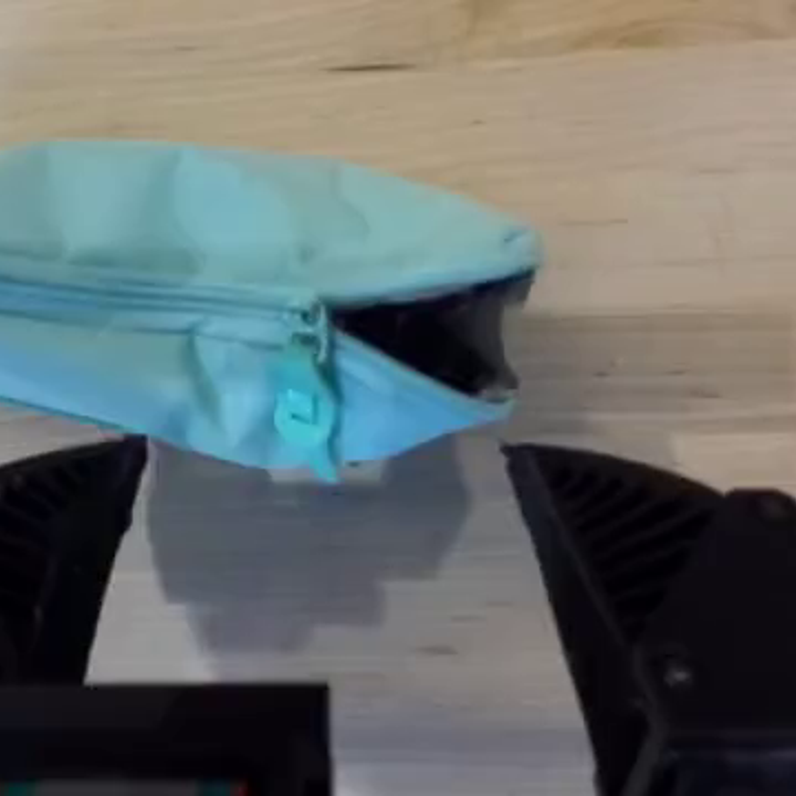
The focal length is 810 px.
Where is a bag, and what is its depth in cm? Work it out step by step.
Location: (228, 301)
Opposite edges: (120, 426), (173, 146)
Size in the image = √((173 - 120)² + (426 - 146)²) = 285 px
True size ≈ 8.4 cm
Distance = focal length · true size / size in the image = 810 · 8.4 / 285 = 23.9 cm
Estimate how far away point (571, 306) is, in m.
0.287
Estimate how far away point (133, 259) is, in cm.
22.8
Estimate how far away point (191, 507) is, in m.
0.298
